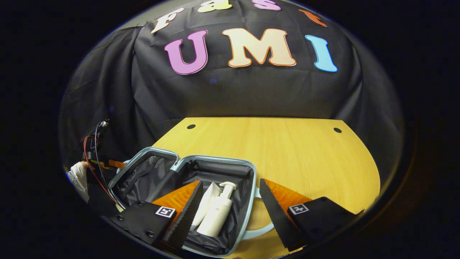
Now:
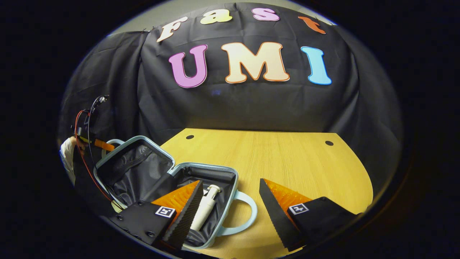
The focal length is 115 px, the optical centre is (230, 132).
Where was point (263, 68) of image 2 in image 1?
[268, 52]
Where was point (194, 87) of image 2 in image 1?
[194, 73]
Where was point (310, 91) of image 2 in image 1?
[317, 77]
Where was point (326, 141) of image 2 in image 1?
[334, 128]
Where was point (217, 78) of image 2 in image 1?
[219, 63]
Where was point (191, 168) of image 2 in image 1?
[197, 161]
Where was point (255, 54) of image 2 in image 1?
[259, 38]
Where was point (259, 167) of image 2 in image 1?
[272, 157]
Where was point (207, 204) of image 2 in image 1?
[223, 204]
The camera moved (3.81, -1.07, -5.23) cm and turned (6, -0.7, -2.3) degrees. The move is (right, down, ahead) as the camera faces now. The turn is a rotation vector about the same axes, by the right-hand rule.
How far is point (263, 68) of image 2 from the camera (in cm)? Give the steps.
Match in image 1: (268, 52)
Lens distortion: too large to triangulate
Estimated depth: about 54.6 cm
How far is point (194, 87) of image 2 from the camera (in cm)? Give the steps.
Match in image 1: (194, 73)
Lens distortion: too large to triangulate
Estimated depth: about 66.5 cm
